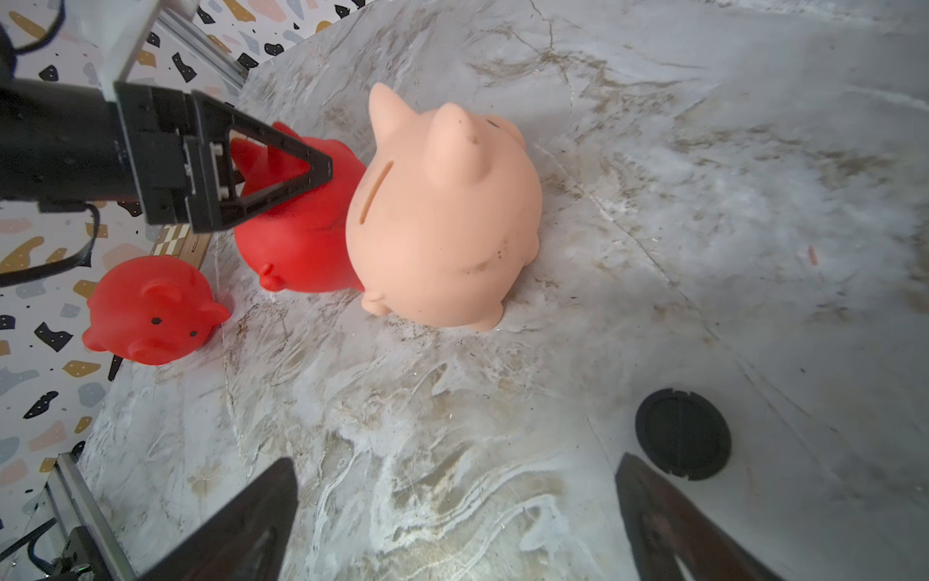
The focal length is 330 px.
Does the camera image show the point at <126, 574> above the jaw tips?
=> no
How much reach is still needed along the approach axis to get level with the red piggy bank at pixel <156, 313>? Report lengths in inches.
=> 8.8 inches
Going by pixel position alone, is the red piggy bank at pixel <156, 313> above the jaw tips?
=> yes
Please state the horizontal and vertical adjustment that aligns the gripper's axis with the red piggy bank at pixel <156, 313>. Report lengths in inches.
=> 12.3 inches to the left, then 3.3 inches down
